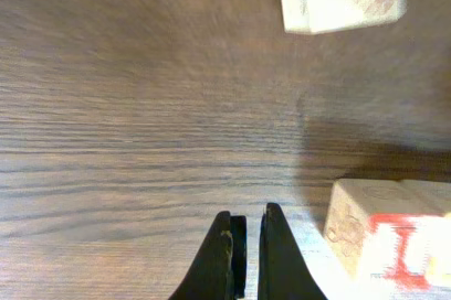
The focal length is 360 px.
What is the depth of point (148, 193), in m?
0.138
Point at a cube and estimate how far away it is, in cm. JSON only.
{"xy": [379, 223], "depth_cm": 12.3}
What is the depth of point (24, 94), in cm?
12.3
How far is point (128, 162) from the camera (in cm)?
13.4
